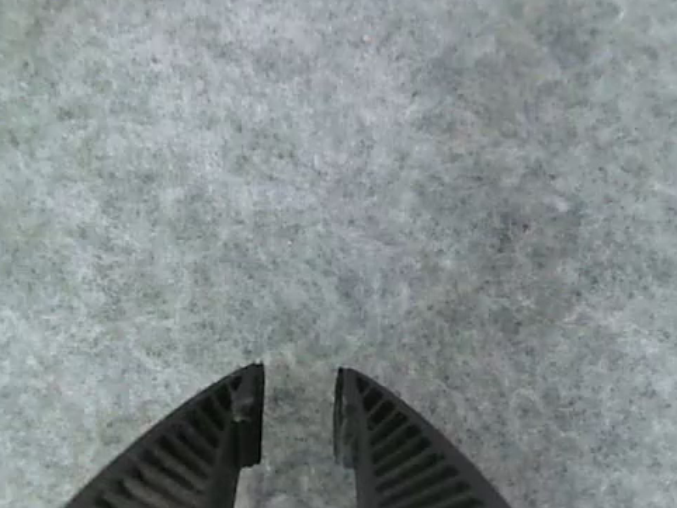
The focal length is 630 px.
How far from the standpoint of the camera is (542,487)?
13.7cm

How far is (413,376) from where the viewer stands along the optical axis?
0.138 meters

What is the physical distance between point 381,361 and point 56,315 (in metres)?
0.070

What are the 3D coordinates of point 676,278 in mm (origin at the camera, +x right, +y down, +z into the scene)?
(77, 6, 146)

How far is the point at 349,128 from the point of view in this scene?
0.145 meters

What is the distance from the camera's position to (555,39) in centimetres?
15.1

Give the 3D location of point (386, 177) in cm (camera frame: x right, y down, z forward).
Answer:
(1.1, -1.7, 14.4)

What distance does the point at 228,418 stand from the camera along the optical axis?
108 mm

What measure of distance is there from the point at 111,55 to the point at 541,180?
0.100 m

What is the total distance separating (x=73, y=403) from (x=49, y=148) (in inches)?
2.16

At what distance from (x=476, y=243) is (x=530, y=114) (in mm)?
33

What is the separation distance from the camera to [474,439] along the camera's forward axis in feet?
0.449

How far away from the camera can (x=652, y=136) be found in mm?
150

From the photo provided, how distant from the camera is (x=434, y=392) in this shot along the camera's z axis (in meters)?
0.138

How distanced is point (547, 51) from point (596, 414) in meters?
0.084

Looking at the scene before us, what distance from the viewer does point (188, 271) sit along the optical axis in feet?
0.451

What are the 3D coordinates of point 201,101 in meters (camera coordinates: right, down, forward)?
(-0.031, -0.034, 0.143)

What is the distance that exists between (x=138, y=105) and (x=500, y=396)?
10.3 cm
